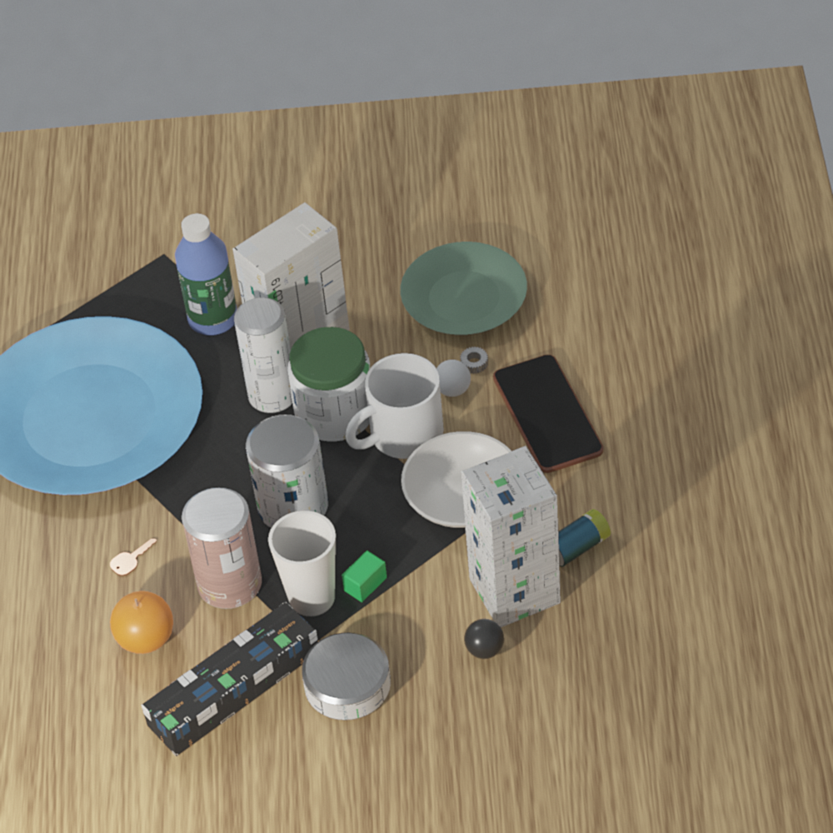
**So how far is the cup near 306,560 from the ball near 484,638? Answer in metres. Roughly is fine.**
0.2

**What depth does the camera see the cup near 306,560 at? Answer in metres. Roughly is fine.**
2.4

**Would you say the can near 286,468 lies more than 4.3 m from where the camera is? Yes or no?**
no

**camera to the bottle near 205,277 distance pls
Answer in metres. Roughly is fine.**
2.6

**From this vantage point, how far off is the point at 57,373? Answer in metres. Roughly is fine.**
2.7

**Give the depth of the ball near 484,638 relative to the camera. Answer in metres. Roughly is fine.**
2.4

**camera to the point at 293,405 distance pls
Answer in metres. Roughly is fine.**
2.6

